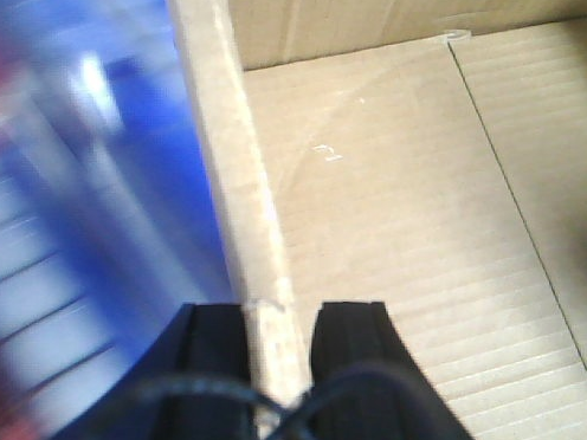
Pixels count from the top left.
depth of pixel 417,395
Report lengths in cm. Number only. 8.2
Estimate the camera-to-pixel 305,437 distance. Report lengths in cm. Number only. 7.6
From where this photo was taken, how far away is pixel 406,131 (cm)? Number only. 31.7
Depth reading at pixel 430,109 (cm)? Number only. 32.4
